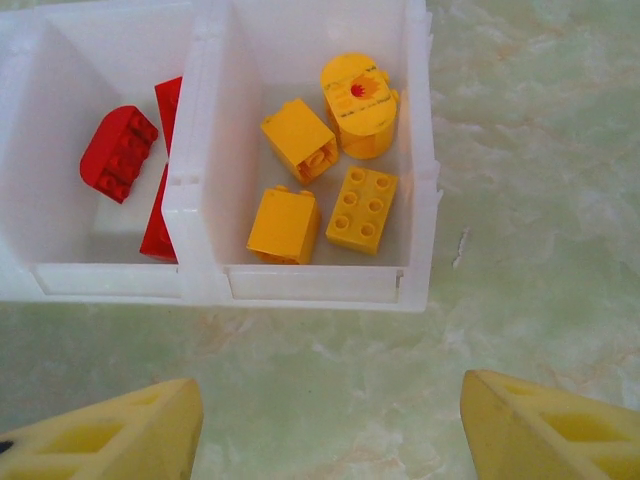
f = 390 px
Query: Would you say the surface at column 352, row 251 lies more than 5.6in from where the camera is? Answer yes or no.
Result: Yes.
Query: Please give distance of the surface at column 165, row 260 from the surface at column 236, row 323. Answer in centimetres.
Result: About 6.2cm.
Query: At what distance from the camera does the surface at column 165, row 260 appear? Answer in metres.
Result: The surface at column 165, row 260 sits about 0.252m away.
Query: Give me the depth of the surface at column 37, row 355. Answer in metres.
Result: I'd estimate 0.262m.
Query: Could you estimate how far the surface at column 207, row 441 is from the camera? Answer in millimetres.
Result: 231mm from the camera.
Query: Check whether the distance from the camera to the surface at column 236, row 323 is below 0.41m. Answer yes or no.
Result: Yes.
